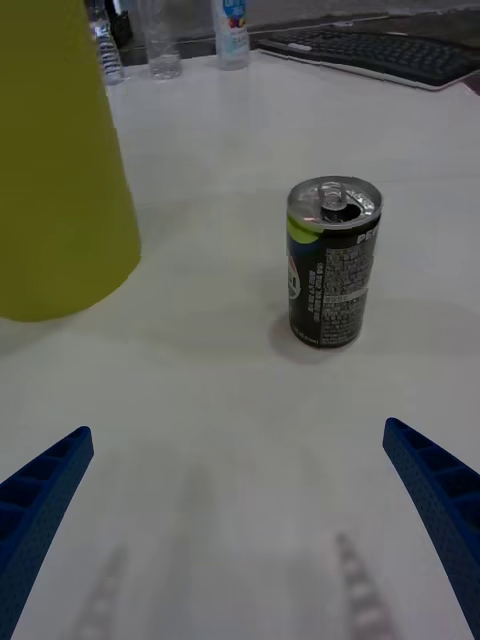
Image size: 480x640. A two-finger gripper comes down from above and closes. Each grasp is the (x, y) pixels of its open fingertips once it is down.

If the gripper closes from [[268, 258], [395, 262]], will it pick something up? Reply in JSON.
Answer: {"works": true}

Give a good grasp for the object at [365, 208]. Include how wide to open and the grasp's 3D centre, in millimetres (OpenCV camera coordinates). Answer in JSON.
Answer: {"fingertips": [[270, 242], [395, 246]], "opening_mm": 73, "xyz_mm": [57, -48, 236]}

